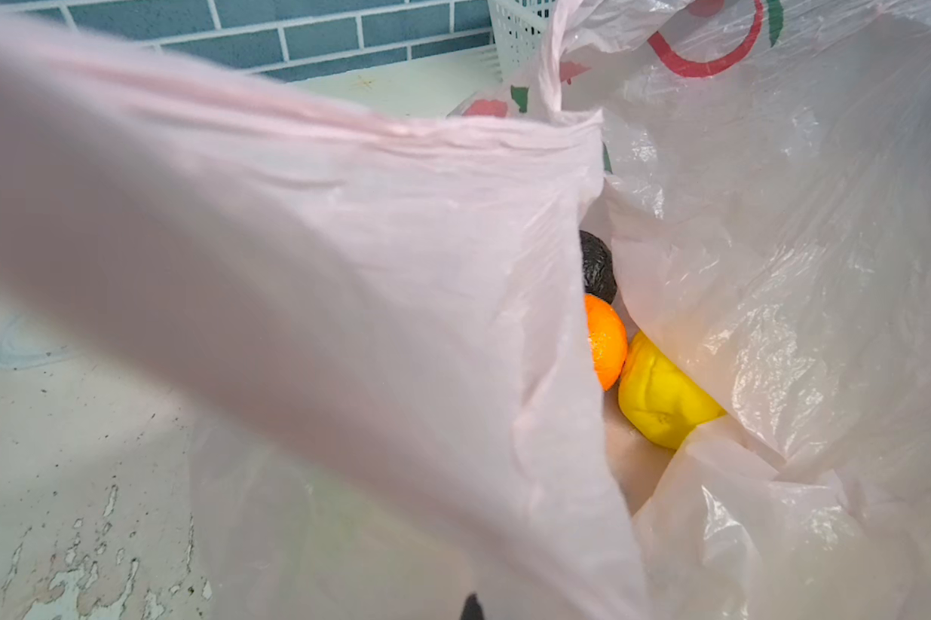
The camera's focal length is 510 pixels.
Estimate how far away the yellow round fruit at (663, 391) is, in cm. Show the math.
Real size ~ 4.0 cm
Endpoints: (632, 424), (682, 372)
Apparent size = sqrt((682 - 632)**2 + (424 - 372)**2) = 72 px
Distance from the camera = focal length * real size / apparent size = 510 * 4.0 / 72 = 28.3 cm
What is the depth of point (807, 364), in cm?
23.7
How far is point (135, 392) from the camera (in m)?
0.32
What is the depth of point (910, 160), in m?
0.20
